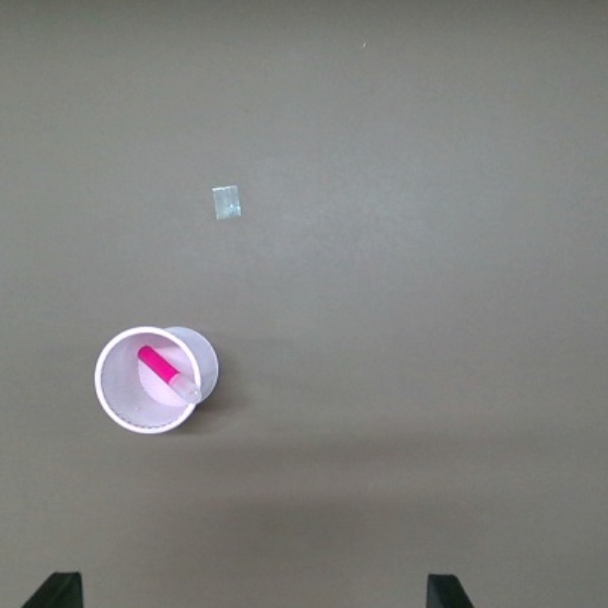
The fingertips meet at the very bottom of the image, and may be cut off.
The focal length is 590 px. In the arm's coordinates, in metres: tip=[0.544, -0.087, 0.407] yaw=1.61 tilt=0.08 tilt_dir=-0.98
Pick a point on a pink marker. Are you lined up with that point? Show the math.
Pink marker: at (163, 367)
Going straight down, the gripper lands at: (311, 376)
Error right in the picture ~ -0.129 m
Error up in the picture ~ 0.018 m
Picture right, in the arm's axes = (cos(yaw), sin(yaw)) = (cos(1.61), sin(1.61)) = (-0.039, 0.999)
Picture up, in the arm's axes = (-sin(yaw), cos(yaw)) = (-0.999, -0.039)
Move = error right * picture right + error up * picture up = -0.129 * (-0.039, 0.999) + 0.018 * (-0.999, -0.039) = (-0.013, -0.130) m
New position = tip + move = (0.544, -0.087) + (-0.013, -0.130) = (0.531, -0.217) m
Length of the move = sqrt((-0.013)**2 + (-0.130)**2) = 0.131 m
Lined up (within 0.02 m)? 0.131 >= 0.02, so no
